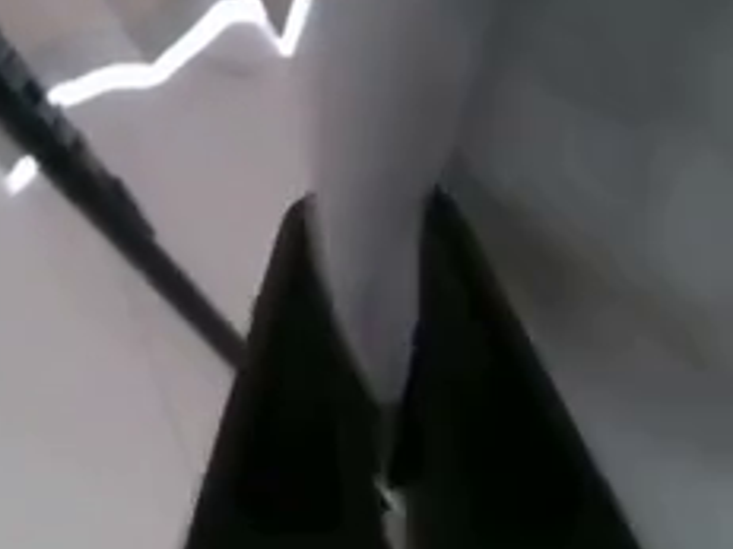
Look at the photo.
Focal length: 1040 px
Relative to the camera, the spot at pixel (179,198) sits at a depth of 129.9 centimeters.
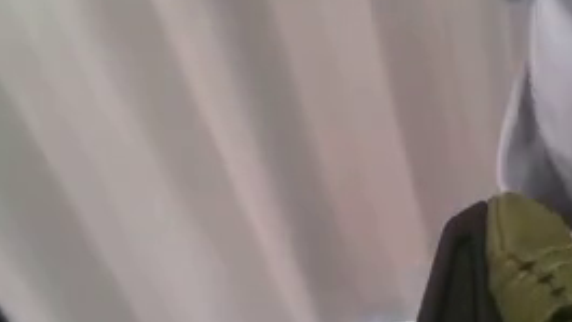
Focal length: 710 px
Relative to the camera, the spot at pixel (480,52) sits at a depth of 114.4 centimeters.
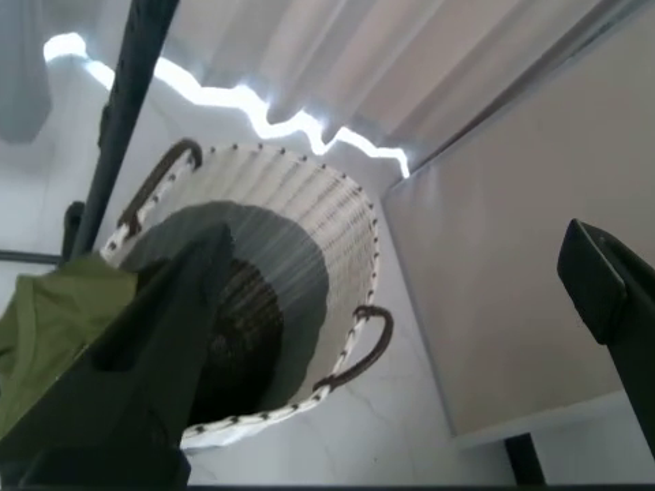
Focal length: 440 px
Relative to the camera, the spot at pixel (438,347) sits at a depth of 122.5 centimeters.
